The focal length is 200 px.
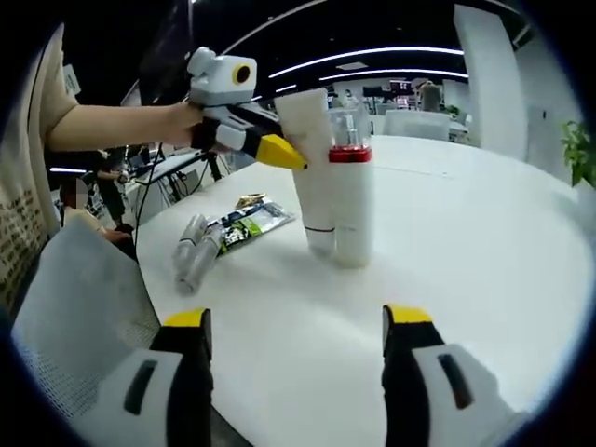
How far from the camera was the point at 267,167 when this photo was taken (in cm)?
67.7

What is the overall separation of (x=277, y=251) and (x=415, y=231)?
196 millimetres

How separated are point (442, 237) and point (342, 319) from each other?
182 millimetres

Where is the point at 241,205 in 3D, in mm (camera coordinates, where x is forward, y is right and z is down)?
(422, -122, -38)

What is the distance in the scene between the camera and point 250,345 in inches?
5.90

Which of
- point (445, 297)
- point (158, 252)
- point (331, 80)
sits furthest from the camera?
point (331, 80)

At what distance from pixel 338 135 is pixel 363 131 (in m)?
0.022

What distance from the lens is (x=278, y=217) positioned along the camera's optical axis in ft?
1.108

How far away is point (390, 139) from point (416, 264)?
839 mm

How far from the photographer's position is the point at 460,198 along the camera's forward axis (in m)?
0.278

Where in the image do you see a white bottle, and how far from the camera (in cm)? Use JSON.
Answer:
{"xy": [353, 200], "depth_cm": 17.1}

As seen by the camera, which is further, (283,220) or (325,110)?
(283,220)

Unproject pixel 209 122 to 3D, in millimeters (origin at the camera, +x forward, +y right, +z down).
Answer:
(177, -94, -108)

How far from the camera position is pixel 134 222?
145.7cm

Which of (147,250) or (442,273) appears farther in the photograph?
(147,250)

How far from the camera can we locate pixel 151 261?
11.70 inches

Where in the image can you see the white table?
[485, 243]

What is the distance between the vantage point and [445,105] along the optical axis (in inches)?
117.17

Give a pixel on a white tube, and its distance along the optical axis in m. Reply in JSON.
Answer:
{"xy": [312, 172], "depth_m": 0.195}

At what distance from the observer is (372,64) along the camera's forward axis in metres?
3.631
